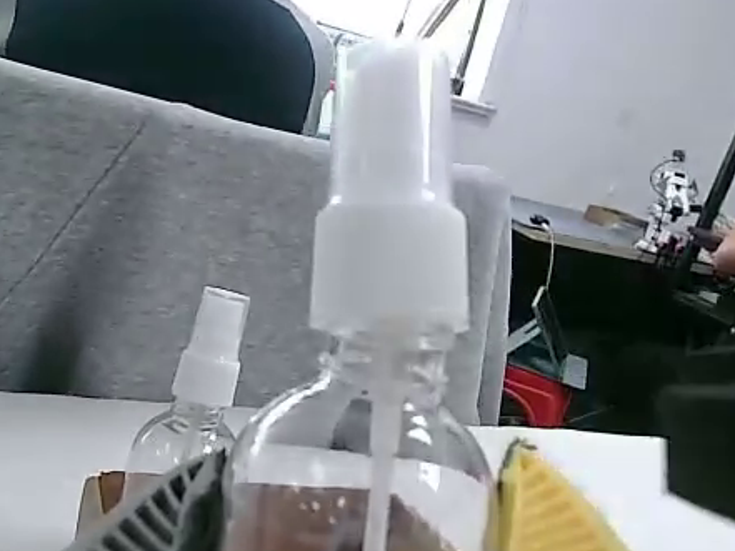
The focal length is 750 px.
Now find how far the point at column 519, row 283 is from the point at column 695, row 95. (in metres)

1.311 metres.

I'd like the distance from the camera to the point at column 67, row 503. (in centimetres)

38.9 centimetres.

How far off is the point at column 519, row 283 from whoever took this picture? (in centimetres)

217.9 centimetres.

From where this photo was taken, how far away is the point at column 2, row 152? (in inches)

18.0 inches.

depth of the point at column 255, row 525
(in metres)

0.106 metres.

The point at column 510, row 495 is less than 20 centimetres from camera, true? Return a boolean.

True

